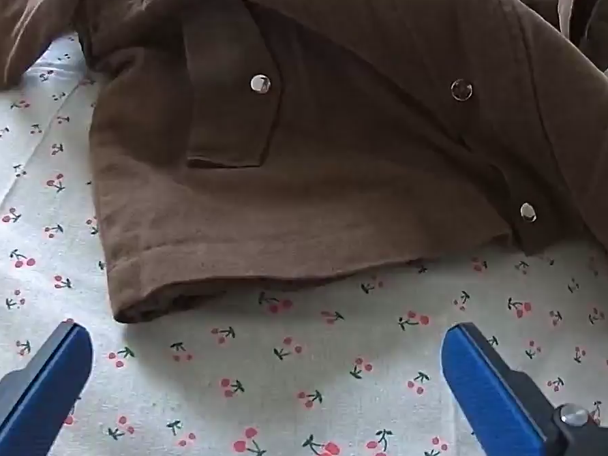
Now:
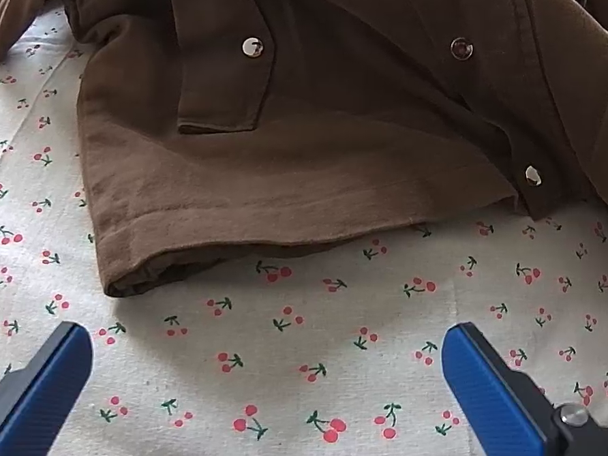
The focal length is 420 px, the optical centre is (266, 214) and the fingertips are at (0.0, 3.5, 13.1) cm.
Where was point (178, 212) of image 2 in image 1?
[188, 245]
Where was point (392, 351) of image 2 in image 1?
[386, 380]
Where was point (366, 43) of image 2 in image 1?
[371, 82]
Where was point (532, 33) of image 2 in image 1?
[529, 76]
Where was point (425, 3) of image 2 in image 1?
[428, 48]
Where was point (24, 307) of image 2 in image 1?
[37, 329]
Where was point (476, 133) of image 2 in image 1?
[474, 172]
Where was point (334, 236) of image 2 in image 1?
[334, 271]
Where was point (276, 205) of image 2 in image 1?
[281, 240]
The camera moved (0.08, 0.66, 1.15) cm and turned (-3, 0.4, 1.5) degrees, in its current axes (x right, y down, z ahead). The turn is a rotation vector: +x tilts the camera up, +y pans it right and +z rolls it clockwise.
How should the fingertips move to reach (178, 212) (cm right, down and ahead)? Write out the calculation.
Match in image 1: (188, 245)
Lens distortion: small
Corrected for the turn = (188, 245) rotated by (3, -0.4, -1.5) degrees = (186, 225)
Parallax in y = 225 - 212 = 13 px
Pixels from centre = 225 - 214 = 11 px
Depth = (focal length * move down - pixels from centre * move ahead) / parallax = (420 * 0.66 - 11 * 1.15) / 13 = (277.2 - 12.65) / 13 = 264.55 / 13 = 20.4 cm
Right of the camera = (x - centre x) * depth / focal length = (178 - 266) * 20.4 / 420 = -4.3 cm
Down from the camera = (y - centre y) * depth / focal length = (212 - 214) * 20.4 / 420 = -0.1 cm
Offset = (right, down, depth) - fingertips = (-4.3, -0.1, 20.4) - (0.0, 3.5, 13.1) = (-4.3, -3.6, 7.3) cm
Between the fingers? no
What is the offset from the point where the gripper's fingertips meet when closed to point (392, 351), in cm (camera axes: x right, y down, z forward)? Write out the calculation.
Match in image 1: (386, 380)
Lens distortion: too large to triangulate
Depth by eye: about 18.2 cm
Right of the camera: about 5.9 cm
Down from the camera: about 6.4 cm
Offset = (right, down, depth) - fingertips = (5.9, 6.4, 18.2) - (0.0, 3.5, 13.1) = (5.9, 2.9, 5.1) cm
Between the fingers? no
